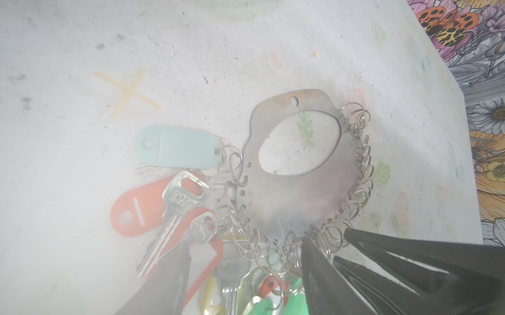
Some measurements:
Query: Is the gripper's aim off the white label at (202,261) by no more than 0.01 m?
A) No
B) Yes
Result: A) No
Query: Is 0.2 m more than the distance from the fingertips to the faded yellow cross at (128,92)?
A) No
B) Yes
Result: B) Yes
